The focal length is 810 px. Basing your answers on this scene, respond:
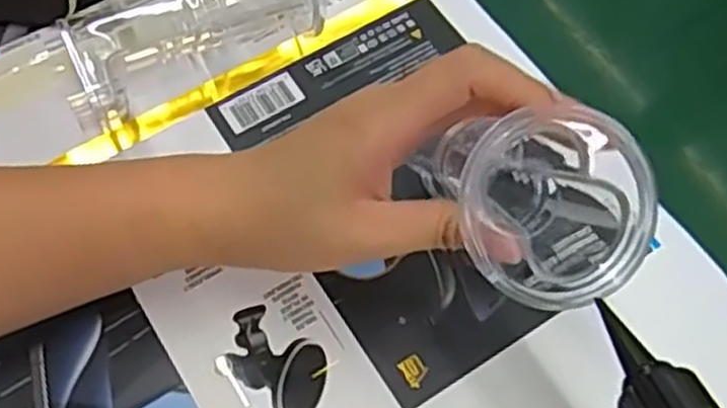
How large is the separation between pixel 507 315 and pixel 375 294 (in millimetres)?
61

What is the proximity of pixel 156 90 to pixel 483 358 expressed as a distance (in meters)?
0.216

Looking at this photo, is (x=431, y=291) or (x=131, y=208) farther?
(x=431, y=291)

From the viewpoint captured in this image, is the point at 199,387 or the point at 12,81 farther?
the point at 12,81

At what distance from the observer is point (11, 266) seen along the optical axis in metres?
0.314

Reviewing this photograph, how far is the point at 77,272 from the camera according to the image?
322 millimetres

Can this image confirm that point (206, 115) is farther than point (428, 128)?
Yes

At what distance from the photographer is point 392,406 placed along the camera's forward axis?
36.3 cm

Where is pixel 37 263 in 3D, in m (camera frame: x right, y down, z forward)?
(-0.131, 0.024, 0.315)

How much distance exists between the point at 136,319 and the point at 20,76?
15.0 centimetres

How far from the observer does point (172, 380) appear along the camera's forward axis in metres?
0.359

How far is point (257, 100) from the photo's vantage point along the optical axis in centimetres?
42.5

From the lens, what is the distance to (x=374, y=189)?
0.289 m

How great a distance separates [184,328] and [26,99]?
147 mm

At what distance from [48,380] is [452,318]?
186 millimetres

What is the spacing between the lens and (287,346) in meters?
0.371

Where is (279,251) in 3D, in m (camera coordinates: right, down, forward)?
(-0.032, 0.018, 0.305)

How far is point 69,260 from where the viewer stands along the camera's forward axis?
31.7 centimetres

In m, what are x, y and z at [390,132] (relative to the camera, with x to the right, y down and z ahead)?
(0.009, -0.025, 0.278)

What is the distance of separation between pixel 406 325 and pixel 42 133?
20.8 cm

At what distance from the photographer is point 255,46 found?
433 mm

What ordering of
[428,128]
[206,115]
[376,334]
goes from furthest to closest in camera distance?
[206,115] → [376,334] → [428,128]

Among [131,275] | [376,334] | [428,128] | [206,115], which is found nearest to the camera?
[428,128]
